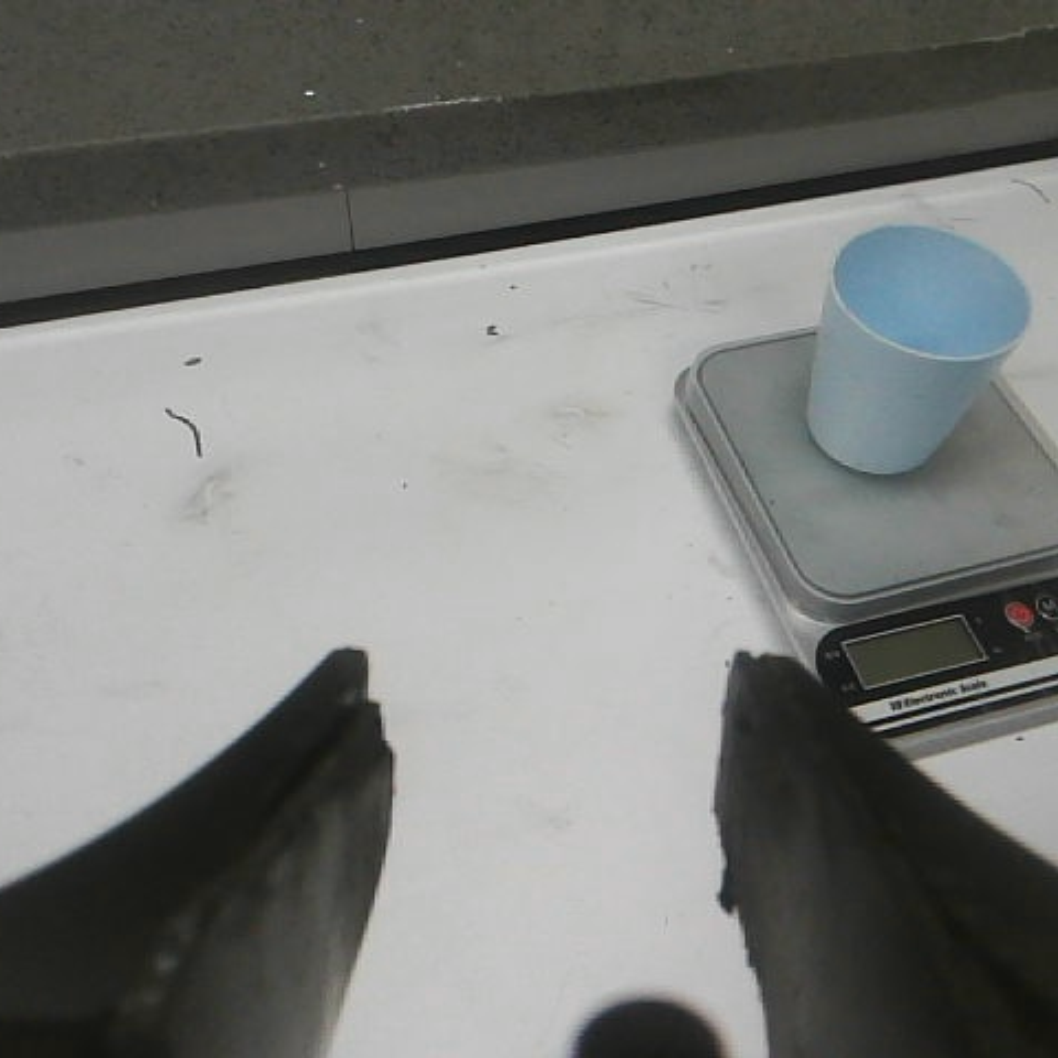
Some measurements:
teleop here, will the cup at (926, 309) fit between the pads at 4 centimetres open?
Nope
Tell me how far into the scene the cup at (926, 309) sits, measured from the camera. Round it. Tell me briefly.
Looking through the camera, the cup at (926, 309) is about 18 inches away.
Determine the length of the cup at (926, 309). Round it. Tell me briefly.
Judging from the image, the cup at (926, 309) is about 4 inches long.
